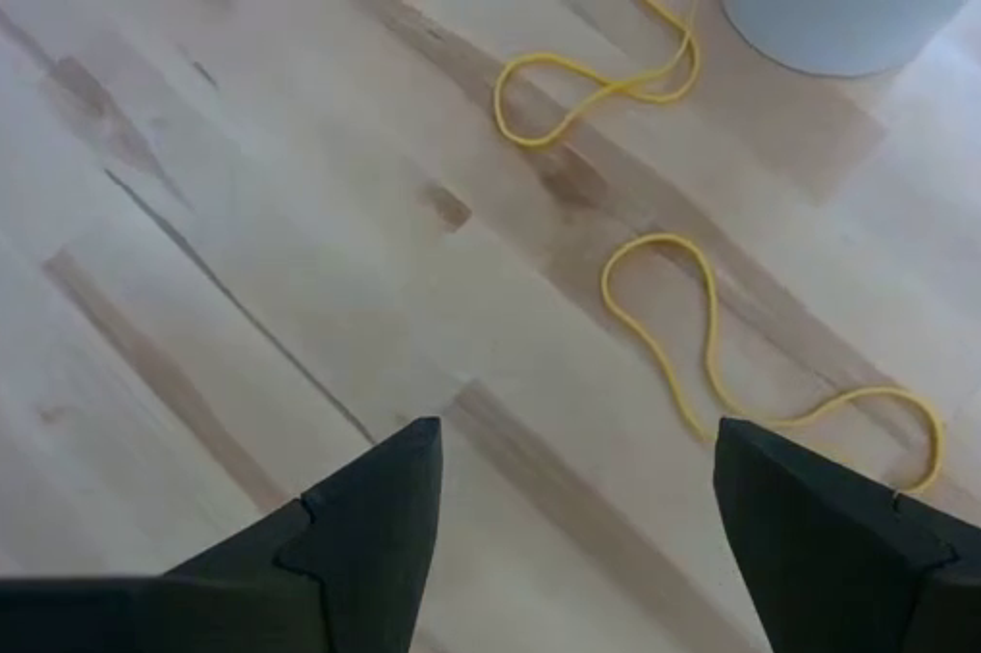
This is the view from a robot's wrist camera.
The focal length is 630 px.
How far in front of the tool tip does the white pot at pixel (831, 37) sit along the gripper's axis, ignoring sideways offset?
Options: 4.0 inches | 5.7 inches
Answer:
5.7 inches
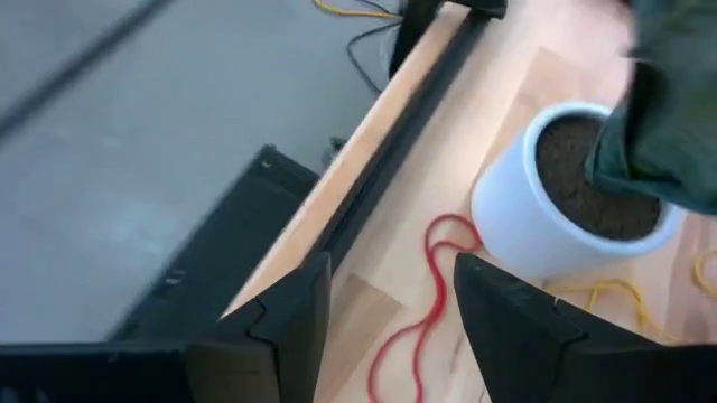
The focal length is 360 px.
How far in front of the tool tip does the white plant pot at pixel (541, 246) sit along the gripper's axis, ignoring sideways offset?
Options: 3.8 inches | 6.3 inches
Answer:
3.8 inches
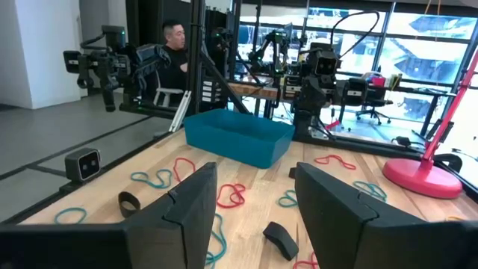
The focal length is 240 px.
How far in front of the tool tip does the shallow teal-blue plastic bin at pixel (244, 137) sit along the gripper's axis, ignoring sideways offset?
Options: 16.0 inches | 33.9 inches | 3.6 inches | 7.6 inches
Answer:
16.0 inches
